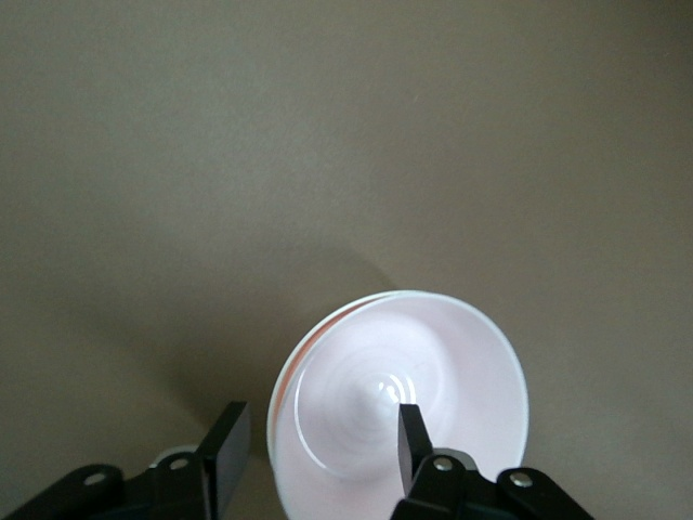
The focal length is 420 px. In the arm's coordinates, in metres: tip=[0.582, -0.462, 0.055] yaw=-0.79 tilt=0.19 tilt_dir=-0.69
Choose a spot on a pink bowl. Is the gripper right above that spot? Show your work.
Pink bowl: at (444, 356)
Going straight down, the gripper lands at: (312, 386)
Error right in the image: about 0.066 m
Error up in the image: about 0.012 m
Image right, in the arm's axes = (cos(yaw), sin(yaw)) = (cos(-0.79), sin(-0.79)) = (0.704, -0.710)
Image up, in the arm's axes = (-sin(yaw), cos(yaw)) = (0.710, 0.704)
Move = error right * image right + error up * image up = 0.066 * (0.704, -0.710) + 0.012 * (0.710, 0.704) = (0.055, -0.038) m
Goal = tip + move = (0.582, -0.462) + (0.055, -0.038) = (0.637, -0.500) m
Length of the move = sqrt(0.055^2 + (-0.038)^2) = 0.067 m
Lined up (within 0.02 m)? 0.067 >= 0.02, so no
